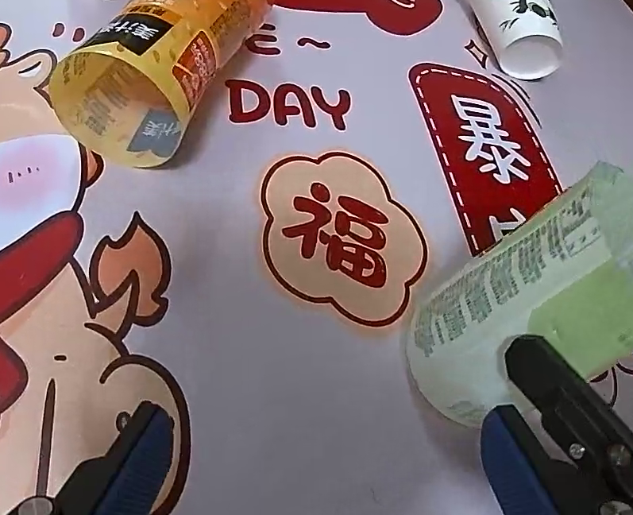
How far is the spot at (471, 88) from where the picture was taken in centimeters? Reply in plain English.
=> 31.2 cm or so.
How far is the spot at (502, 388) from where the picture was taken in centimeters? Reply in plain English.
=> 15.4 cm or so.
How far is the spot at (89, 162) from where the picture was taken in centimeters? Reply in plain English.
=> 20.2 cm or so.
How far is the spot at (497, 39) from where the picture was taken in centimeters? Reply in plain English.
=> 31.7 cm or so.
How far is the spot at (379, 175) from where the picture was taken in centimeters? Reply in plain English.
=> 24.6 cm or so.
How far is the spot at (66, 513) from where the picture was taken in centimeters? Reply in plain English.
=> 7.1 cm or so.
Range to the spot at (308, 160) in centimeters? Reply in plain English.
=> It's roughly 23.7 cm from the lens.
